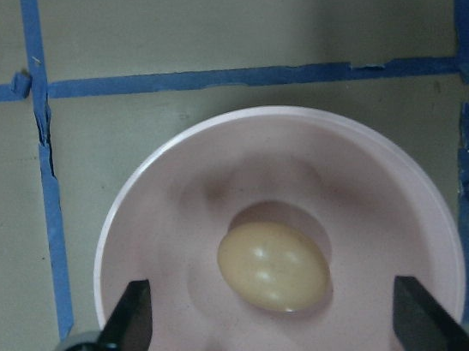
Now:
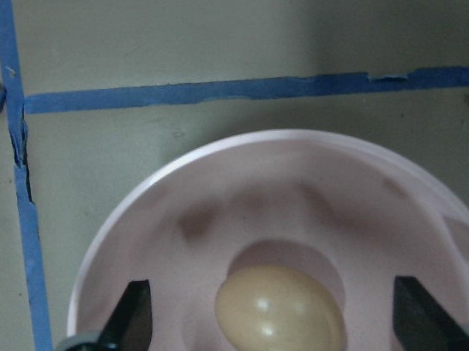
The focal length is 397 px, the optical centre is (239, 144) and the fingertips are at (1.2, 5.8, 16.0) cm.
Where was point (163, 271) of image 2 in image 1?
[171, 232]
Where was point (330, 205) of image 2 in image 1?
[319, 174]
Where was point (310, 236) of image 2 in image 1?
[302, 200]
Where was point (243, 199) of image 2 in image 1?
[242, 168]
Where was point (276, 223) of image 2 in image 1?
[272, 188]
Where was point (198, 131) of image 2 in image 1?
[201, 113]
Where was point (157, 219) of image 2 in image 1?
[165, 187]
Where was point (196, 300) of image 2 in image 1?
[201, 253]
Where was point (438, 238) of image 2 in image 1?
[409, 207]
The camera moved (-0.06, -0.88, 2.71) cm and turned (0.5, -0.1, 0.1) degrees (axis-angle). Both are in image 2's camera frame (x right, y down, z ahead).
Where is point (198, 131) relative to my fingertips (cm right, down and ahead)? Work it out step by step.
Same point in image 1: (201, 113)
Lens distortion: small
With the camera's turn undone = (201, 113) rotated by (-0.5, 0.1, -0.1) degrees = (202, 117)
Disparity in y = 117 - 131 = -14 px
Pixels from centre = 117 - 144 = -27 px
Depth = (focal length * move down - pixels from centre * move ahead) / disparity = (397 * (-0.88) - (-27) * 2.71) / (-14) = (-349.36 - (-73.17)) / (-14) = -276.19 / (-14) = 19.7 cm
Right of the camera = (x - centre x) * depth / focal length = (198 - 239) * 19.7 / 397 = -2.0 cm
Down from the camera = (y - centre y) * depth / focal length = (131 - 144) * 19.7 / 397 = -0.6 cm
Offset = (right, down, depth) - fingertips = (-2.0, -0.6, 19.7) - (1.2, 5.8, 16.0) = (-3.2, -6.4, 3.7) cm
Is that point where the fingertips would close? no
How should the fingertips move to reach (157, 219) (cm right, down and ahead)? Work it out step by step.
Same point in image 1: (165, 187)
Lens distortion: small
With the camera's turn undone = (165, 187) rotated by (-0.5, 0.1, -0.1) degrees = (166, 191)
Disparity in y = 191 - 219 = -28 px
Pixels from centre = 191 - 144 = 47 px
Depth = (focal length * move down - pixels from centre * move ahead) / disparity = (397 * (-0.88) - 47 * 2.71) / (-28) = (-349.36 - 127.37) / (-28) = -476.73 / (-28) = 17.0 cm
Right of the camera = (x - centre x) * depth / focal length = (157 - 239) * 17.0 / 397 = -3.5 cm
Down from the camera = (y - centre y) * depth / focal length = (219 - 144) * 17.0 / 397 = 3.2 cm
Offset = (right, down, depth) - fingertips = (-3.5, 3.2, 17.0) - (1.2, 5.8, 16.0) = (-4.7, -2.6, 1.0) cm
Is that point where the fingertips would close? no
